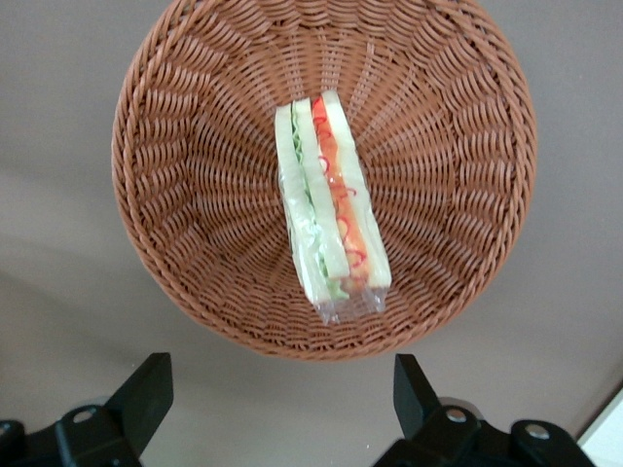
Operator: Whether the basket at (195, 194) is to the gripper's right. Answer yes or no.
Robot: No
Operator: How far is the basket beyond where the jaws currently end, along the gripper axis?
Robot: 17 centimetres
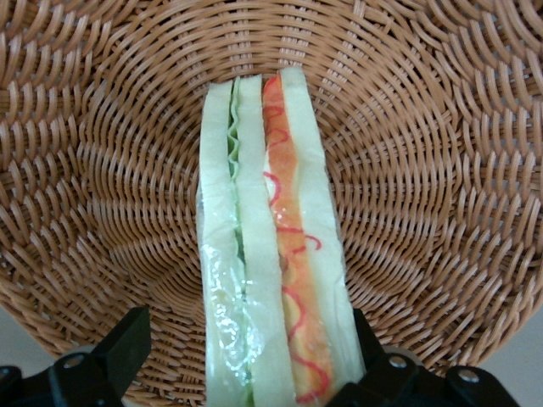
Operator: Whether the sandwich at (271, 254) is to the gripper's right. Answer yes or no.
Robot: Yes
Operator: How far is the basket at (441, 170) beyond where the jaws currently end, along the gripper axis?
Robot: 3 centimetres
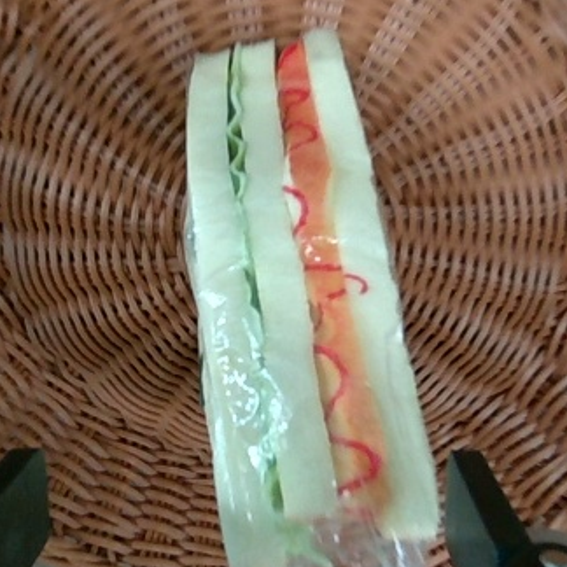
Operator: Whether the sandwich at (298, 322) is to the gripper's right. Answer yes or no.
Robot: Yes
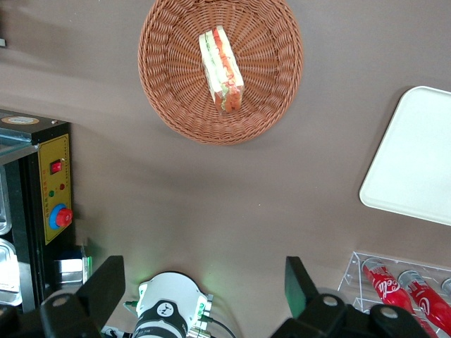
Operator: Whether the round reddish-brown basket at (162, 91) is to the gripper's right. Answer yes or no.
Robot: No
